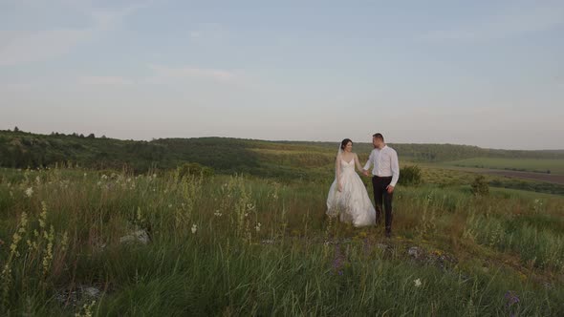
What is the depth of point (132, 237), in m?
3.65
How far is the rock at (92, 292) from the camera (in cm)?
242.6
